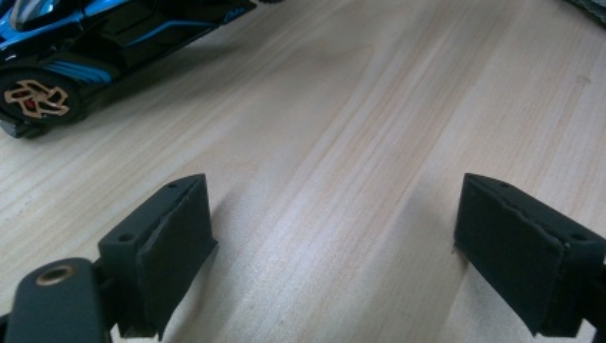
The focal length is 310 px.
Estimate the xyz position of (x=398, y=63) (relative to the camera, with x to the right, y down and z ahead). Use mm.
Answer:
(44, -51, 145)

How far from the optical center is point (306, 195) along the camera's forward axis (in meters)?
0.113

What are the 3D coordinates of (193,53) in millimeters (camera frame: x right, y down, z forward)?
(-52, -56, 147)

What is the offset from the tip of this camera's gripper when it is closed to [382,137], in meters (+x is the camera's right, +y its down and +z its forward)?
(0.022, -0.021, 0.011)

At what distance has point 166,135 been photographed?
0.124 metres

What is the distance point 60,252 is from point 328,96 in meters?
0.114

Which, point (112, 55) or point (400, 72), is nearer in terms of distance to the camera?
point (112, 55)

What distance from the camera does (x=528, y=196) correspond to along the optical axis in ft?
0.246

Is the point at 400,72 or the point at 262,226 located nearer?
the point at 262,226

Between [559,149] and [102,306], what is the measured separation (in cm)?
15.7

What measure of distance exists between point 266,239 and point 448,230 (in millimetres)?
62

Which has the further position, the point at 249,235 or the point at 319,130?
the point at 319,130

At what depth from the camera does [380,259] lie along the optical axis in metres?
0.102

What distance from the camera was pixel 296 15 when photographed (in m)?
0.161

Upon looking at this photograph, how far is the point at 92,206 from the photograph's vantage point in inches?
4.31

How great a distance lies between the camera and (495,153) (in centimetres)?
12.2

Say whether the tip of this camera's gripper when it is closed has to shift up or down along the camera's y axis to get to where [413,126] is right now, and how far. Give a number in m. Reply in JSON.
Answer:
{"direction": "up", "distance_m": 0.026}

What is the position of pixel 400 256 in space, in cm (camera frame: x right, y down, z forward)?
(3.2, 2.8, 10.2)

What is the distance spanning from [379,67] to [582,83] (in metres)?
0.092

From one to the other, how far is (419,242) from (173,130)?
0.336ft

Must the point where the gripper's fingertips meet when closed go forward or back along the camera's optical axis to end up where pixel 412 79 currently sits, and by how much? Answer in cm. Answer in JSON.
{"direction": "forward", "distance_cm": 2.7}

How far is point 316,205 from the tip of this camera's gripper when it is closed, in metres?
0.007

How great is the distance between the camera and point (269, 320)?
0.093 m

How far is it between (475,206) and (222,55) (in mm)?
124

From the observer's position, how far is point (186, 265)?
2.93 inches
